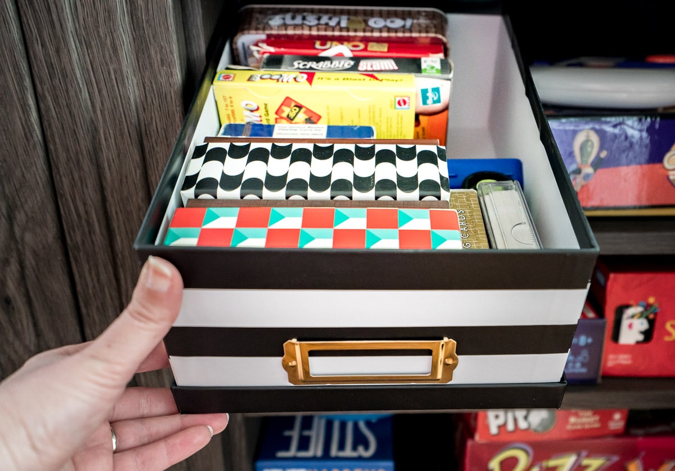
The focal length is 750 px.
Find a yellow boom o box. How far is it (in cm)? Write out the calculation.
Position in the image: (318, 100)
Endpoints: (213, 92), (414, 104)
Apparent span = sqrt((414 - 213)^2 + (104 - 92)^2) = 201 px
Real span: about 11.0 cm
Depth = focal length * real span / apparent span = 750 * 11.0 / 201 = 41.0 cm
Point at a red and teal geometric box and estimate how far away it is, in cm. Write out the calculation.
Position in the image: (316, 229)
Endpoints: (170, 226), (460, 230)
Apparent span = sqrt((460 - 170)^2 + (230 - 226)^2) = 290 px
Real span: about 13.0 cm
Depth = focal length * real span / apparent span = 750 * 13.0 / 290 = 33.6 cm
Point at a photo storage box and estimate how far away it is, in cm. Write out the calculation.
Position in the image: (388, 292)
Endpoints: (172, 363), (580, 208)
Apparent span = sqrt((580 - 172)^2 + (363 - 208)^2) = 436 px
Real span: about 20.2 cm
Depth = focal length * real span / apparent span = 750 * 20.2 / 436 = 34.7 cm
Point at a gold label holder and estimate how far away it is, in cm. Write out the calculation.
Position in the image: (306, 378)
Endpoints: (284, 361), (457, 360)
Apparent span = sqrt((457 - 284)^2 + (361 - 360)^2) = 173 px
Real span: about 8.2 cm
Depth = focal length * real span / apparent span = 750 * 8.2 / 173 = 35.5 cm
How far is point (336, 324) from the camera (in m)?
0.343
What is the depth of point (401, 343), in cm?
34.8
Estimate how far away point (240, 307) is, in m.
0.336
